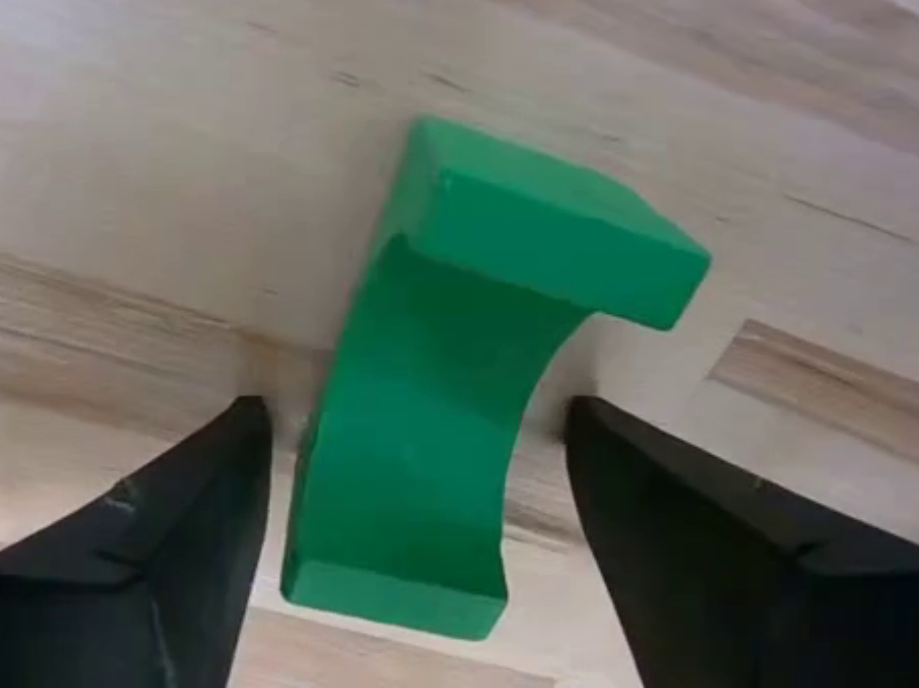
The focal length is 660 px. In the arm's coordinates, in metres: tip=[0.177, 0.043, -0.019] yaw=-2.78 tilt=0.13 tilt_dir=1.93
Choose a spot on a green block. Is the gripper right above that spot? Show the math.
Green block: at (435, 425)
Going straight down, the gripper lands at: (436, 429)
Offset right in the picture ≈ -0.003 m
Offset up in the picture ≈ 0.015 m
Picture right, in the arm's axes = (cos(yaw), sin(yaw)) = (cos(-2.78), sin(-2.78)) = (-0.935, -0.354)
Picture up, in the arm's axes = (-sin(yaw), cos(yaw)) = (0.354, -0.935)
Move = offset right × picture right + offset up × picture up = -0.003 × (-0.935, -0.354) + 0.015 × (0.354, -0.935) = (0.008, -0.013) m
Target = tip + move = (0.177, 0.043) + (0.008, -0.013) = (0.185, 0.030) m
Length of the move = √(0.008² + (-0.013)²) = 0.015 m
Lined up (within 0.02 m)? 0.015 < 0.02, so yes
